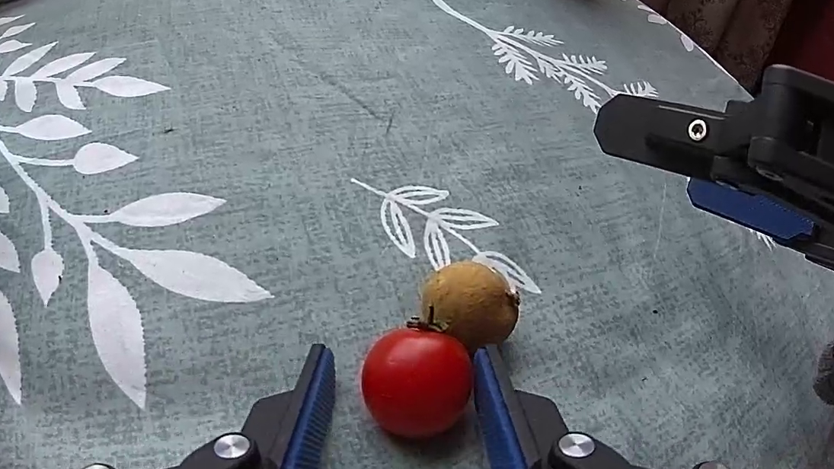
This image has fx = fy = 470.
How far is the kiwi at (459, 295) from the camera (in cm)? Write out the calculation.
Physical size ≈ 2.9 cm
Edge pixels: (430, 275), (512, 331)
Size in pixels = √((512 − 430)² + (331 − 275)²) = 99 px
Distance from the camera = focal length × physical size / size in pixels = 470 × 2.9 / 99 = 13.8 cm
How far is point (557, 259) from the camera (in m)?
0.17
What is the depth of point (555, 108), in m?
0.23
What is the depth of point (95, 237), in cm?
13.7
